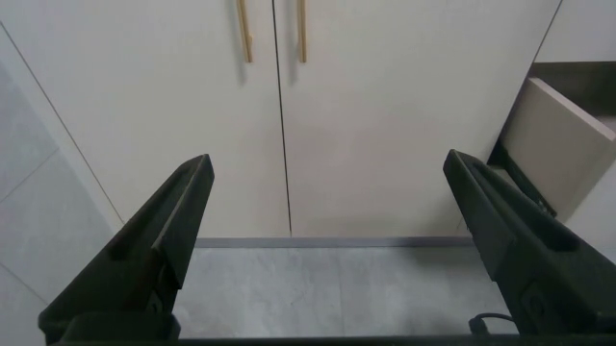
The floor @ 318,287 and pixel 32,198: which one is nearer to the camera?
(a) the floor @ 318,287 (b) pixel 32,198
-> b
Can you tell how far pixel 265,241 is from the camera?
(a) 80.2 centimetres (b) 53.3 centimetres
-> a
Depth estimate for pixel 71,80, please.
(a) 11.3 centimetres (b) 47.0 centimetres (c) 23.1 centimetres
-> b
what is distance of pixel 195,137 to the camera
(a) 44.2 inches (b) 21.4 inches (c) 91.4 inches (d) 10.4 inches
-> b
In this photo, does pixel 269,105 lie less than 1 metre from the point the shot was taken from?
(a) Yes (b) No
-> a
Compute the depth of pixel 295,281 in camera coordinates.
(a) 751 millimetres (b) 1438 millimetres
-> a
